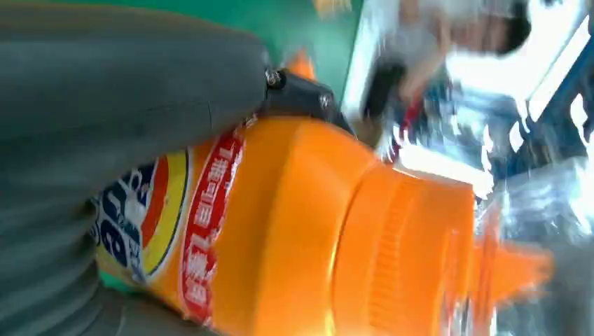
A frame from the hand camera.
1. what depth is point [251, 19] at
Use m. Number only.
0.397
